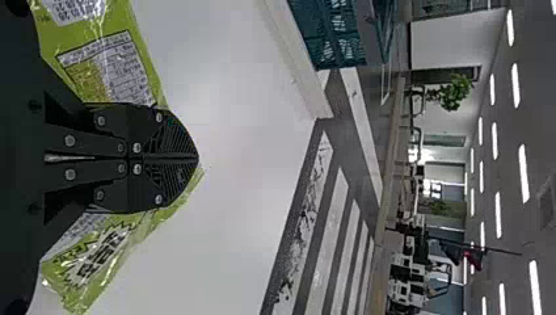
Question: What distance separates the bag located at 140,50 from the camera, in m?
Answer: ~0.22 metres

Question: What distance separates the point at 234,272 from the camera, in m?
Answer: ~0.43 metres

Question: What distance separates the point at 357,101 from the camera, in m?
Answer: ~4.01 metres

